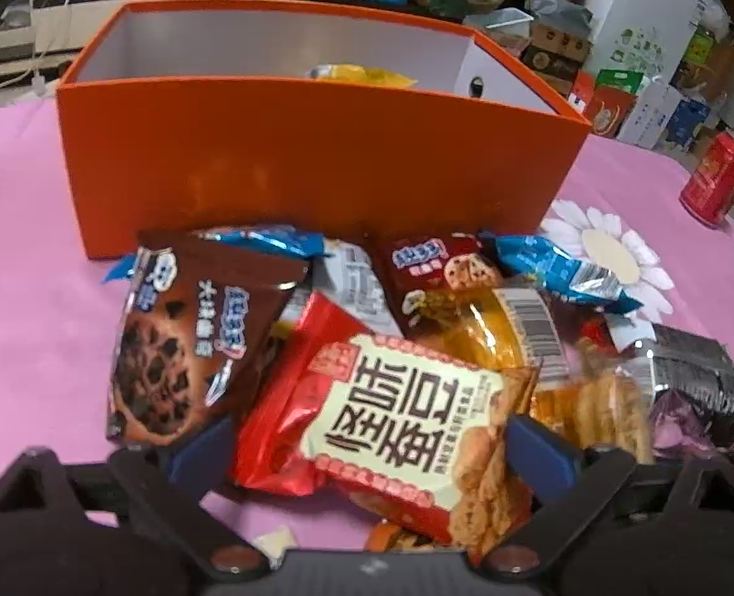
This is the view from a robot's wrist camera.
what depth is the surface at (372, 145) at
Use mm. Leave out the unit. 225
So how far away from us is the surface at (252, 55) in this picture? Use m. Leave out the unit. 0.323
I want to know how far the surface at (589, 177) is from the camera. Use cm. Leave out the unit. 43.9
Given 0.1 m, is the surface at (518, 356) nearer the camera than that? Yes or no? no
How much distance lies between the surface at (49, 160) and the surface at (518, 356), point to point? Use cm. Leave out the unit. 33.5
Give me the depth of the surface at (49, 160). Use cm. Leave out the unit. 28.1
